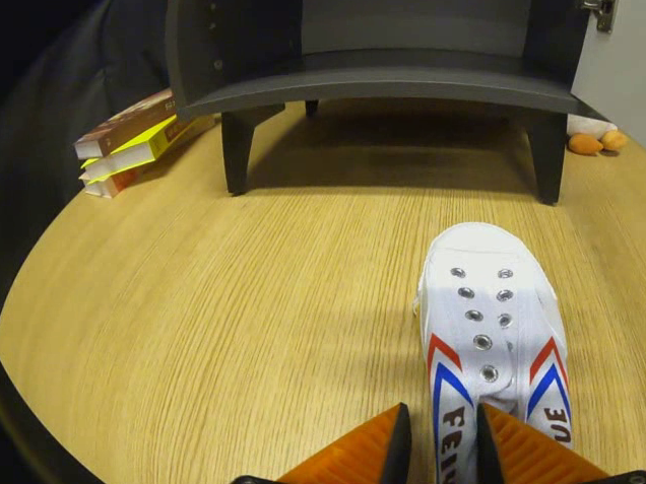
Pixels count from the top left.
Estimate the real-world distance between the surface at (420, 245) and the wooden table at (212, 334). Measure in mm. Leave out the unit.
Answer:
169
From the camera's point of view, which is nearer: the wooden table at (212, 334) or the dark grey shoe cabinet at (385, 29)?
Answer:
wooden table
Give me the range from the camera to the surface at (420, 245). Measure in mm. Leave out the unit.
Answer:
239
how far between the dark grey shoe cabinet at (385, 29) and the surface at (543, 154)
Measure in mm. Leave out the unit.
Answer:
320
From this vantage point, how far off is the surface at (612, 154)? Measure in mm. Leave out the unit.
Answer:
306
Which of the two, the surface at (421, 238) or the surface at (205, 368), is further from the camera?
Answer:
surface at (421, 238)
